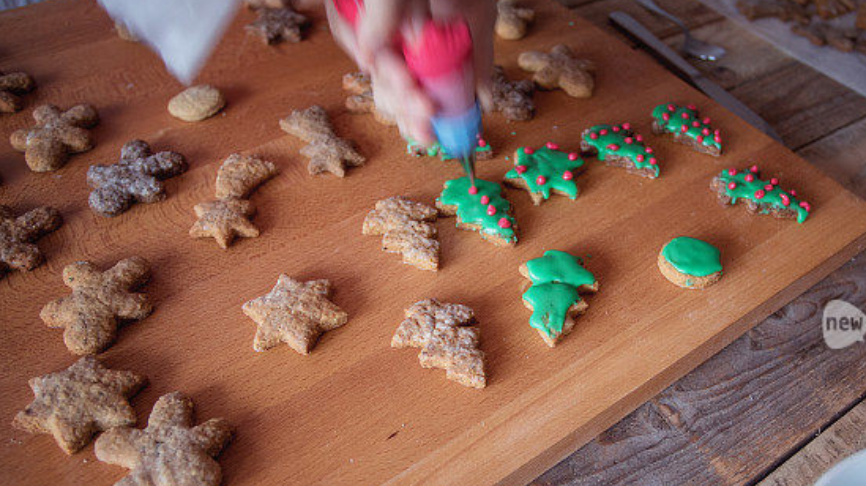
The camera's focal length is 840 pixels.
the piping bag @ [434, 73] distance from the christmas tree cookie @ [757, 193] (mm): 202
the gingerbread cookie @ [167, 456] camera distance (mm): 355
